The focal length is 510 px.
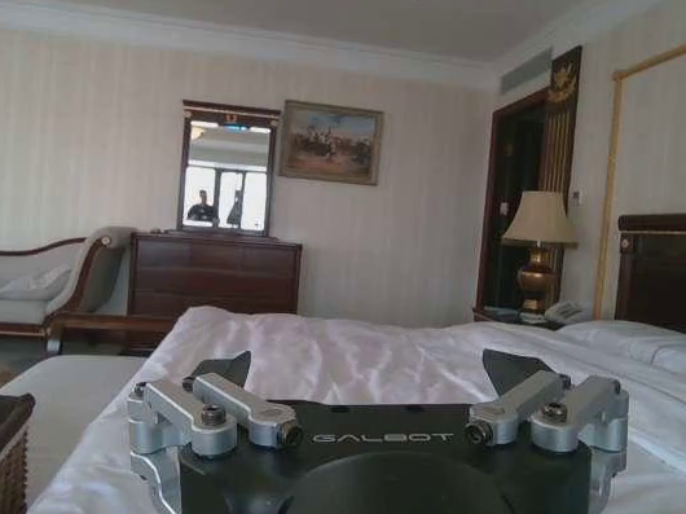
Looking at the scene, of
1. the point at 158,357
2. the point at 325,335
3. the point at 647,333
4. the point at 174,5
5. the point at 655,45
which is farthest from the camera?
the point at 174,5

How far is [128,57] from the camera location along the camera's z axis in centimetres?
373.7

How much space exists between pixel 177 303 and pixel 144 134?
52.59 inches

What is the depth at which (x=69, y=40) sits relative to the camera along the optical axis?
3.660m

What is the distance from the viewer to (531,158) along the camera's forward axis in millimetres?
3989

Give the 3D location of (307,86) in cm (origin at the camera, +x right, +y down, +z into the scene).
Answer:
(-27.9, -134.6, 398.2)

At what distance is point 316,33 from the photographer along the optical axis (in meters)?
3.817

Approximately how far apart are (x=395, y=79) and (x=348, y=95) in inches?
16.15

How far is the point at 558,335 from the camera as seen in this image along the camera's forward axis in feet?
6.071

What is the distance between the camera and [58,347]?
2.043 meters

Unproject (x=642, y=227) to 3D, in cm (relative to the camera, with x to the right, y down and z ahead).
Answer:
(143.5, -14.3, 243.6)

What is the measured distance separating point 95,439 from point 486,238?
3.764 m

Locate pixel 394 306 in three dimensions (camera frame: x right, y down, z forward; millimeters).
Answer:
(418, 400, 4198)

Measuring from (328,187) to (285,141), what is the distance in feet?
1.592

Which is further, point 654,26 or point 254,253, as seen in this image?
point 254,253

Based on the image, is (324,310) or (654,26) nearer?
(654,26)

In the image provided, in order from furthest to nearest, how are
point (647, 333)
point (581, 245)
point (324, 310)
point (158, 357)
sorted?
point (324, 310), point (581, 245), point (647, 333), point (158, 357)

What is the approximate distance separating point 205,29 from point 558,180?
2780 millimetres

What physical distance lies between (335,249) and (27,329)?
2.169 m

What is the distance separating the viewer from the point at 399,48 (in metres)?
4.032

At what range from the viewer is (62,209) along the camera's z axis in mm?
3712

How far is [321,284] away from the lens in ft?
13.416
